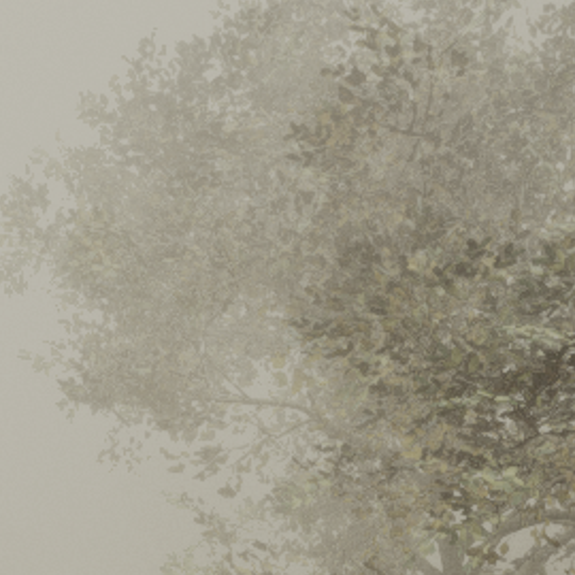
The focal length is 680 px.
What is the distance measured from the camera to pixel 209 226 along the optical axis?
36.4ft

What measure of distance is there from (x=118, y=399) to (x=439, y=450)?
311 inches

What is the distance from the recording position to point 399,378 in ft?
29.1

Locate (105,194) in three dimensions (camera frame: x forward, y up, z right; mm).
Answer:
(12341, 1632, -3392)

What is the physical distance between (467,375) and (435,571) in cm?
709

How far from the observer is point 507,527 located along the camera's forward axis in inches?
447

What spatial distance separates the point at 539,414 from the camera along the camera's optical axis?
8250 millimetres

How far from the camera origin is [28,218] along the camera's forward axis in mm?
11211

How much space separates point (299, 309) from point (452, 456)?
2937 millimetres

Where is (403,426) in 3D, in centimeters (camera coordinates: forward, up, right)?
(810, -166, 125)

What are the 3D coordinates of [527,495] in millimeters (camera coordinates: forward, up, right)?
(9390, -2776, 2988)

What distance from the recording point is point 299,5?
1267cm

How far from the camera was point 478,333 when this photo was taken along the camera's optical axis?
7.37 m
